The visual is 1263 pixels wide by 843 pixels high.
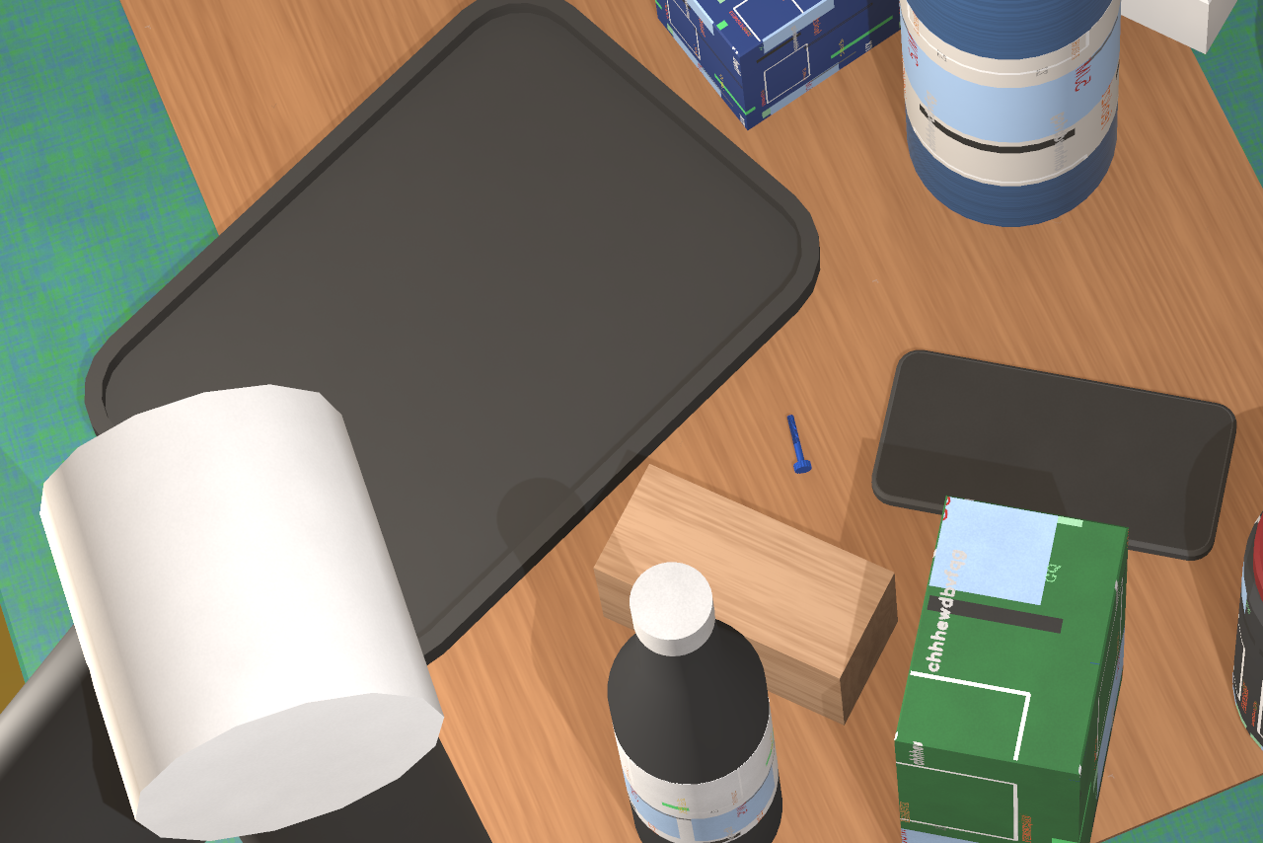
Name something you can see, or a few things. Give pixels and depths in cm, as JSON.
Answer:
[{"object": "box", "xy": [1012, 677], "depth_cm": 199.3}, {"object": "block", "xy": [760, 587], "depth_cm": 212.8}]

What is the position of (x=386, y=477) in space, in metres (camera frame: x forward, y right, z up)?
(2.214, -0.101, -0.023)

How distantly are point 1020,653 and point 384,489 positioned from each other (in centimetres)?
33.2

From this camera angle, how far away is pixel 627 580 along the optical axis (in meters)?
2.13

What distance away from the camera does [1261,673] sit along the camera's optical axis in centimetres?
206.9

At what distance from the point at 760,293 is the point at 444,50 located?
0.17m

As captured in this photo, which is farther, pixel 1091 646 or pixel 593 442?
pixel 593 442

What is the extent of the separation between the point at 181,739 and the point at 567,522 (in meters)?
0.77

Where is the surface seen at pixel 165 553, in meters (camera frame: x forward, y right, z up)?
(1.444, -0.125, -0.035)

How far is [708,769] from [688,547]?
0.14m

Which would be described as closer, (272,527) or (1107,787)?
(272,527)

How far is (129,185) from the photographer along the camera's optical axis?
2.28 metres

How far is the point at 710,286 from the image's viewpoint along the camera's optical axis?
223.7 centimetres

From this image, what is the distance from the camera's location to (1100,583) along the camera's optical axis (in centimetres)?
200.5

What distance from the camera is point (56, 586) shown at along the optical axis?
221.2 centimetres

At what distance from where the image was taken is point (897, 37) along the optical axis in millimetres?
2279

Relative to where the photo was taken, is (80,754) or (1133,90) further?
(1133,90)

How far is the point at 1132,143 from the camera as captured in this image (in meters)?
2.25
